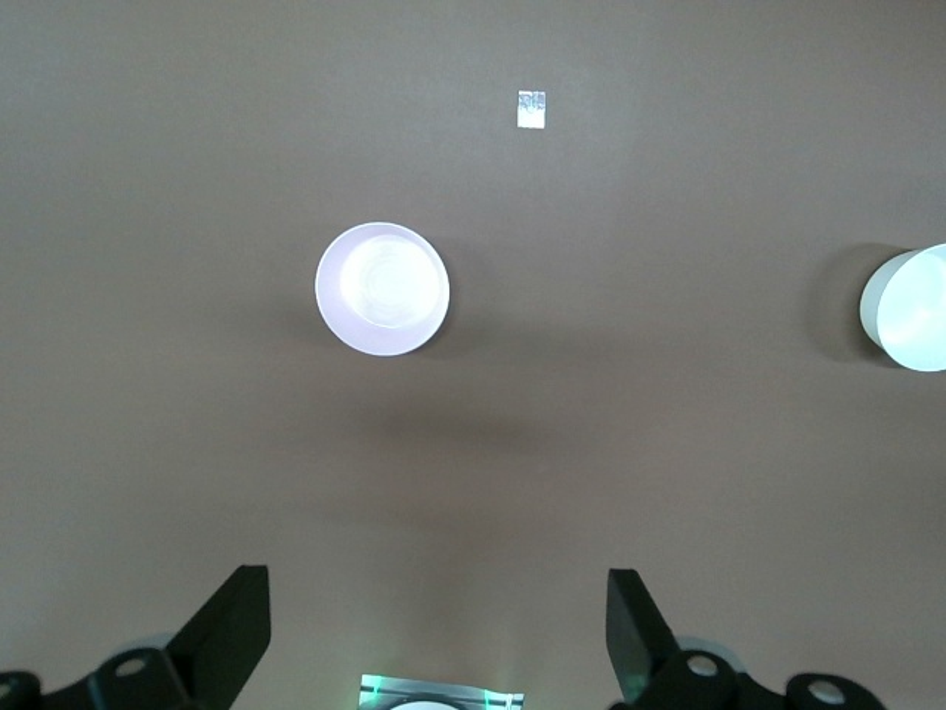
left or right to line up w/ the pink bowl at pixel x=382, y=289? Left, no doubt.
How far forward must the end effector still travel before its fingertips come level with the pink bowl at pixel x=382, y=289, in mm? 402 mm ahead.
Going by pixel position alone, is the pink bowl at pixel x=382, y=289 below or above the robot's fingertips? In the 2D image, the pink bowl at pixel x=382, y=289 is above the robot's fingertips.
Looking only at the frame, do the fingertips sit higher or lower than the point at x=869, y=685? In the frame, the fingertips appear higher than the point at x=869, y=685.
